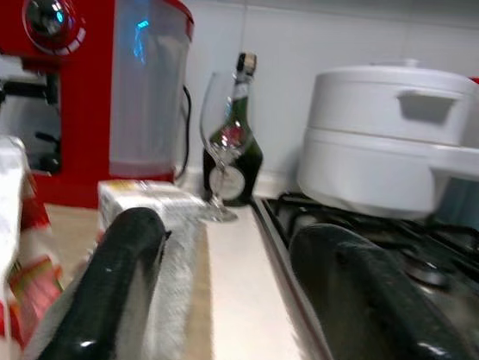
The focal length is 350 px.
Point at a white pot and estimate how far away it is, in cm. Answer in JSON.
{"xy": [374, 176], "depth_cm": 39.5}
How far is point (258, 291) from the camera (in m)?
0.293
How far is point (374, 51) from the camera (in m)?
0.573
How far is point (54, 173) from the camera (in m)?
0.448
